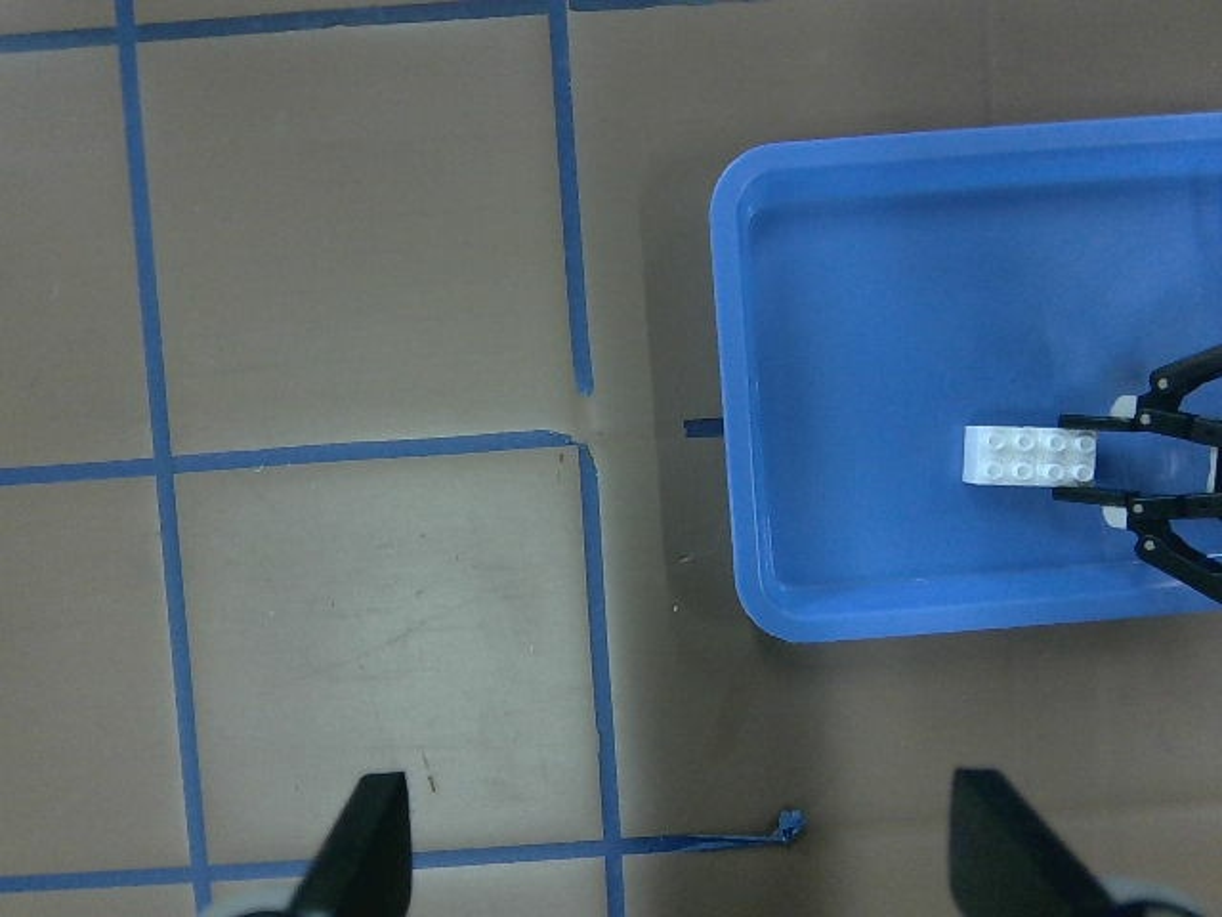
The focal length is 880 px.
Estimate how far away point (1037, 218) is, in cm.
49.5
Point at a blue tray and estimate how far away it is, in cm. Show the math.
Pixel: (923, 285)
Edges: (963, 130), (997, 625)
Size in the image = sqrt((997 - 963)^2 + (625 - 130)^2) = 496 px
Physical size ≈ 26.3 cm
Distance from the camera = focal length * physical size / size in the image = 880 * 26.3 / 496 = 46.7 cm
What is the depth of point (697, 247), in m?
0.50
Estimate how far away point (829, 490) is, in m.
0.50
